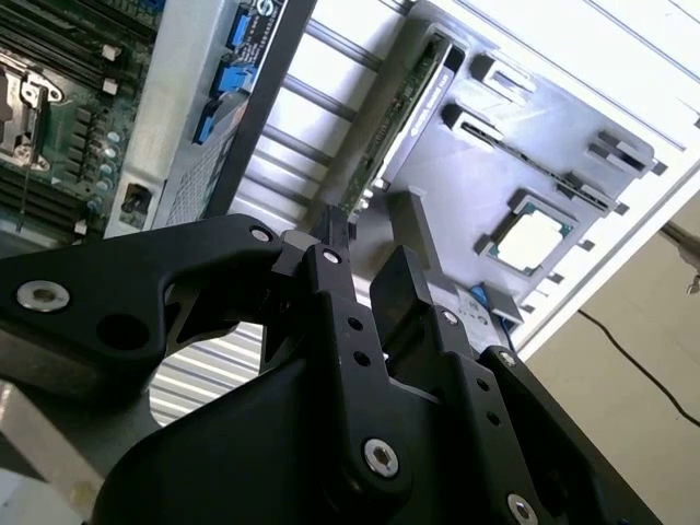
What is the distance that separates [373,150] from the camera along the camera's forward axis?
28.1cm

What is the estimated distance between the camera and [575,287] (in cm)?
40.0

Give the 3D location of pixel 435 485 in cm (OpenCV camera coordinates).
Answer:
(1.4, 3.7, 7.0)

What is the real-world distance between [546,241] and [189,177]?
276 millimetres

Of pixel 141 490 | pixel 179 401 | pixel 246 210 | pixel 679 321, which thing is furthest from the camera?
pixel 679 321

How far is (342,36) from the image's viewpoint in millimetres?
293

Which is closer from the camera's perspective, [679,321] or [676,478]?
[679,321]

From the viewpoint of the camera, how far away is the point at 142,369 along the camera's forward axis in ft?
0.206

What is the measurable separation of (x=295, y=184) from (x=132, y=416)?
0.296 meters

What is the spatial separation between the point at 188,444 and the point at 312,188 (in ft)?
0.997

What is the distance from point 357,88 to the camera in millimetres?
310

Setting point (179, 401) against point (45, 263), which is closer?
point (45, 263)

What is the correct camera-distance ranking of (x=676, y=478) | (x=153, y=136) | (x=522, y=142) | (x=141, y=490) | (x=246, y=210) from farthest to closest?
(x=676, y=478) → (x=246, y=210) → (x=522, y=142) → (x=153, y=136) → (x=141, y=490)

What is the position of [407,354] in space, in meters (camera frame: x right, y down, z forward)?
(0.016, 0.026, 0.119)

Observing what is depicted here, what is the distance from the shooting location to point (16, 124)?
29.8cm

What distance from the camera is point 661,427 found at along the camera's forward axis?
1723mm

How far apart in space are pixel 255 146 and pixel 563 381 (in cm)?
161.3

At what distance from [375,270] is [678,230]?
41.9 centimetres

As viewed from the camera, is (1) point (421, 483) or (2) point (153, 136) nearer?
(1) point (421, 483)

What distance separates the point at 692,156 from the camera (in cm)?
33.5

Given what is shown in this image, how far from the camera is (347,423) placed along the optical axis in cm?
6.4

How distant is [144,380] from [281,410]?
0.022 m

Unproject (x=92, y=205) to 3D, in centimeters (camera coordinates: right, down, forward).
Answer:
(-19.8, -4.3, 33.1)
